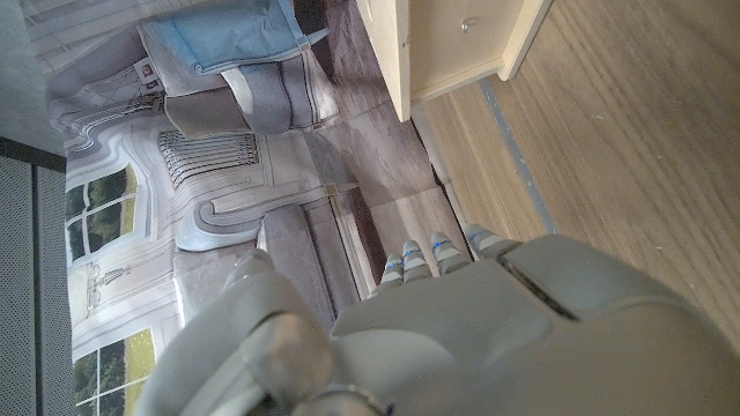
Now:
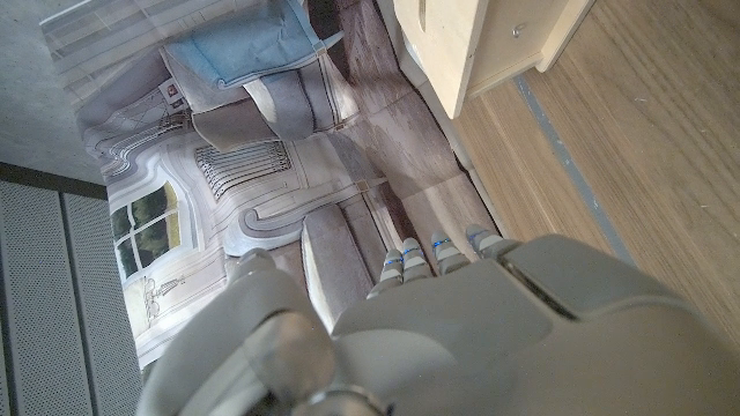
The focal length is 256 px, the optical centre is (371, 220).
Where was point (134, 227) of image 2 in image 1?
[88, 208]
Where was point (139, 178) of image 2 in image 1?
[101, 157]
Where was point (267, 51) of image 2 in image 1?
[248, 40]
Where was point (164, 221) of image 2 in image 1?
[120, 205]
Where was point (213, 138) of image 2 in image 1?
[182, 123]
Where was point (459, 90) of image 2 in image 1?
[401, 86]
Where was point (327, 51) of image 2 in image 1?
[311, 47]
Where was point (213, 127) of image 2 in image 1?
[185, 112]
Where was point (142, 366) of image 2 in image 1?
[74, 360]
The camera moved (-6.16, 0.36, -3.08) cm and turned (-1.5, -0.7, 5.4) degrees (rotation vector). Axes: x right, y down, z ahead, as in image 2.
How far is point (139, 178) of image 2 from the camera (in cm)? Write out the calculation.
Match in image 1: (101, 157)
Lens distortion: small
Without the rotation = (101, 157) rotated by (1.5, 0.7, -5.4) degrees = (101, 176)
Disparity in x = 101 - 139 = -38 px
Pixels from centre = 101 - 371 = -270 px
Depth = (focal length · move right - pixels from centre · move ahead) / disparity = (256 · (-6.16) - (-270) · (-3.08)) / (-38) = (-1576.96 - 831.6) / (-38) = -2408.56 / (-38) = 63.4 cm
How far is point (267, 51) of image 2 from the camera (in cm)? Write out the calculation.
Match in image 1: (248, 40)
Lens distortion: small, but non-square pixels can throw off triangulation
Depth ≈ 61.2 cm
